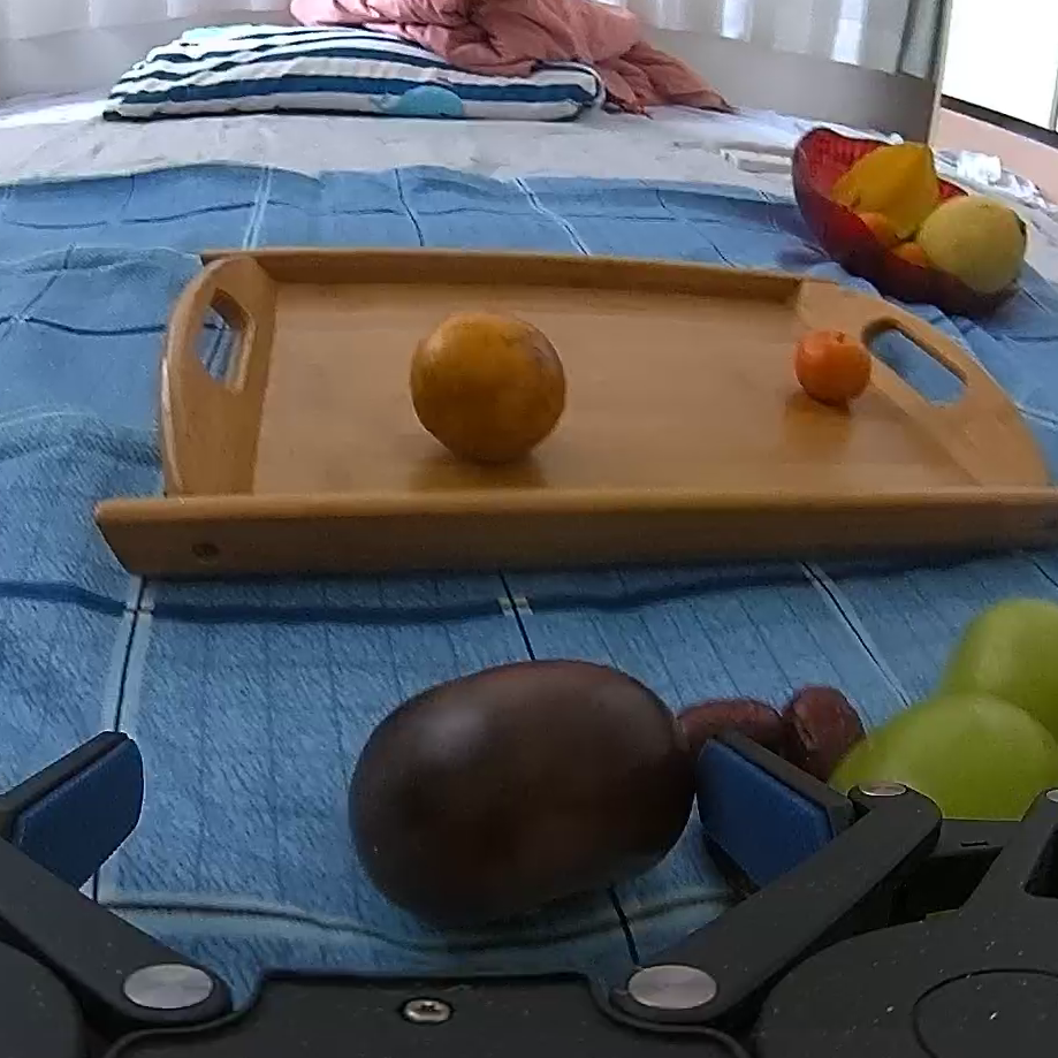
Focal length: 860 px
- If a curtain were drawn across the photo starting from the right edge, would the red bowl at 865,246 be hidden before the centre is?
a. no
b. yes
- b
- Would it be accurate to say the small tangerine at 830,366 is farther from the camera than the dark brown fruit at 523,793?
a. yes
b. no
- a
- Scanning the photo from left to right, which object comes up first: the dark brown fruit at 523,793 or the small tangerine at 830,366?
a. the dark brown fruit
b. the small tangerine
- a
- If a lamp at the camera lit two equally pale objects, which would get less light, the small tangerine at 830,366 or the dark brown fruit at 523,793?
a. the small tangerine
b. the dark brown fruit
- a
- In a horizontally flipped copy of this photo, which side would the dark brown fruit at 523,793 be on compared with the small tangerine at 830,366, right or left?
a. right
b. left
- a
